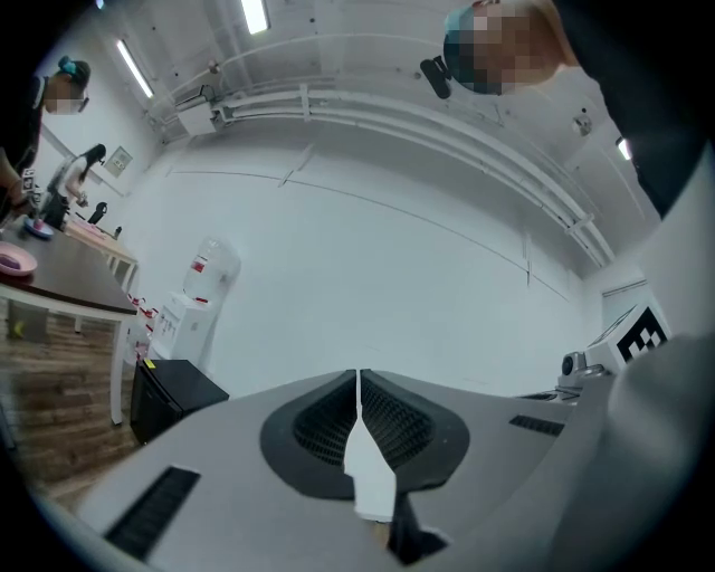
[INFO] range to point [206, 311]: 94.2 cm
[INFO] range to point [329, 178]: 139.4 cm
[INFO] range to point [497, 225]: 133.5 cm
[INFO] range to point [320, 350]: 102.5 cm
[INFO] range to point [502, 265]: 121.8 cm
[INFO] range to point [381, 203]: 131.9 cm
